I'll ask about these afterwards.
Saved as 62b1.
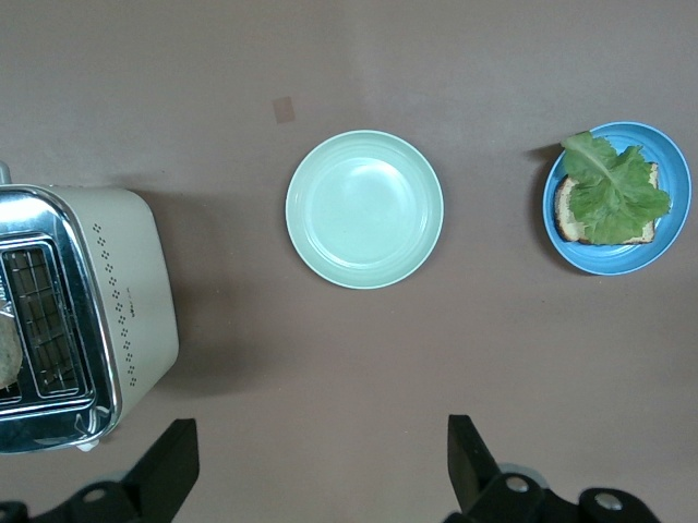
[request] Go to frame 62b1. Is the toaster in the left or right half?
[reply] left
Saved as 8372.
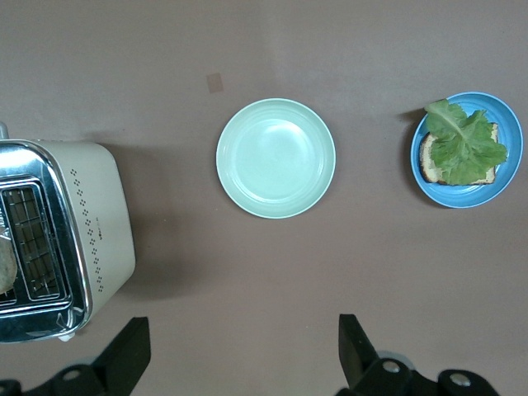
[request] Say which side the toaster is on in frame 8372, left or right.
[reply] left
